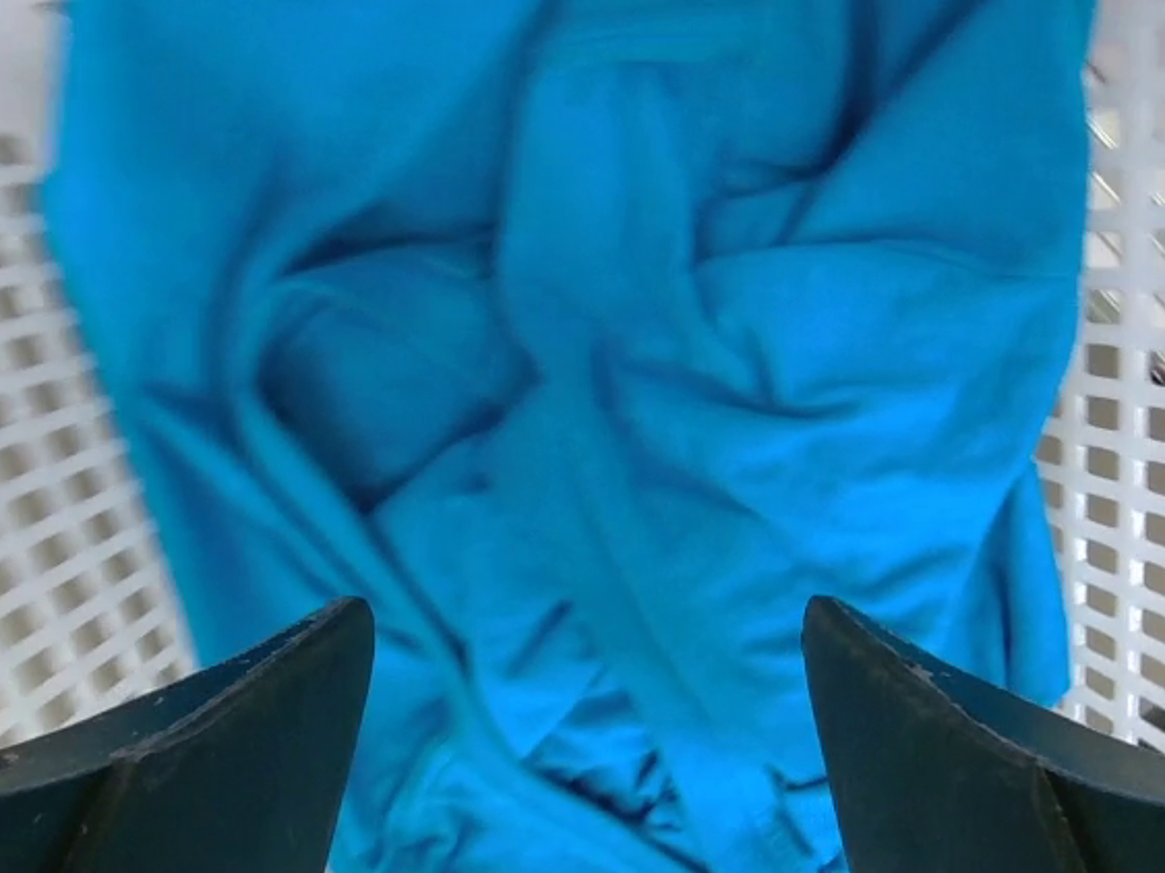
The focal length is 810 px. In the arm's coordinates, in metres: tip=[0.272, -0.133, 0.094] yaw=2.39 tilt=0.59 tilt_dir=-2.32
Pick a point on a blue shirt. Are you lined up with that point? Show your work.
Blue shirt: pixel (628, 373)
Spot straight below the gripper: (588, 555)
Offset right in the picture ≈ 0.008 m
Offset up in the picture ≈ 0.039 m
Picture right, in the arm's axes = (cos(yaw), sin(yaw)) = (cos(2.39), sin(2.39)) = (-0.731, 0.683)
Picture up, in the arm's axes = (-sin(yaw), cos(yaw)) = (-0.683, -0.731)
Move = offset right * picture right + offset up * picture up = 0.008 * (-0.731, 0.683) + 0.039 * (-0.683, -0.731) = (-0.032, -0.023) m
New position = tip + move = (0.272, -0.133) + (-0.032, -0.023) = (0.240, -0.156) m
Length of the move = sqrt((-0.032)^2 + (-0.023)^2) = 0.039 m
Lined up (within 0.02 m)? 0.039 >= 0.02, so no
